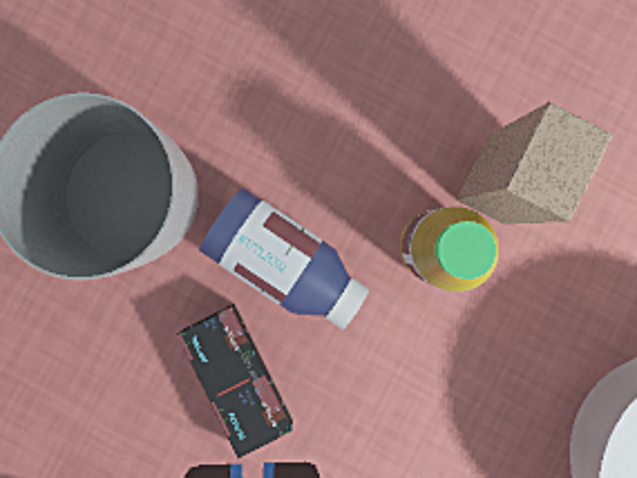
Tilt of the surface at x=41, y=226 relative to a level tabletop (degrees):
88
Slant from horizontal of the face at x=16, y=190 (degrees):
89
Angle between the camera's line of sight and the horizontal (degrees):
89
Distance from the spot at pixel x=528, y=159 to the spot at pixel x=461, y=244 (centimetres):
5.7
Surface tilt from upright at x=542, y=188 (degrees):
89
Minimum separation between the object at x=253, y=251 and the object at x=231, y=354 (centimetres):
1.8
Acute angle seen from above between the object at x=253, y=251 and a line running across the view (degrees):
34
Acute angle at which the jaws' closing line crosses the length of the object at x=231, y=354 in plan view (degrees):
65
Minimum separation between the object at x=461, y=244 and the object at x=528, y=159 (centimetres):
0.9
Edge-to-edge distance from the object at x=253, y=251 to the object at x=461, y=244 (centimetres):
2.8
